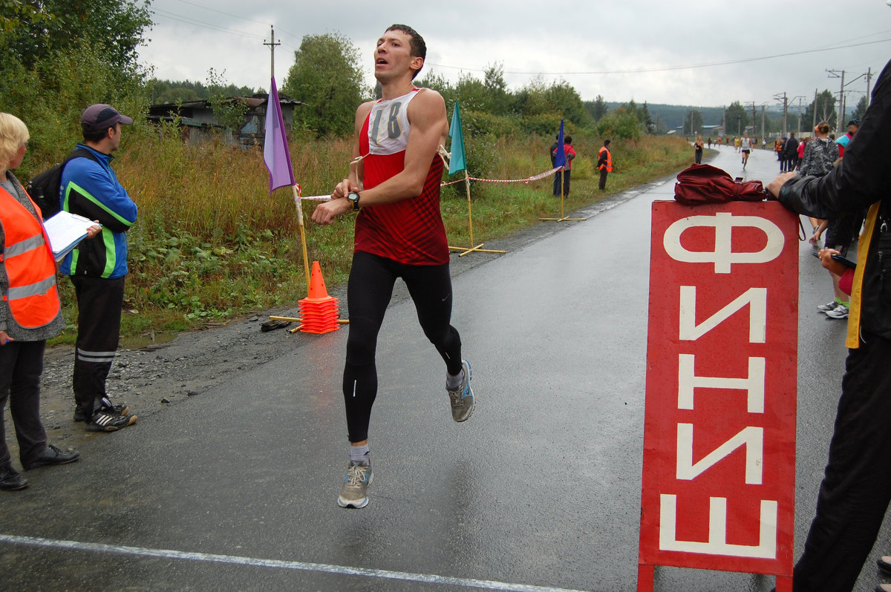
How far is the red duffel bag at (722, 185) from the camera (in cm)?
245.5
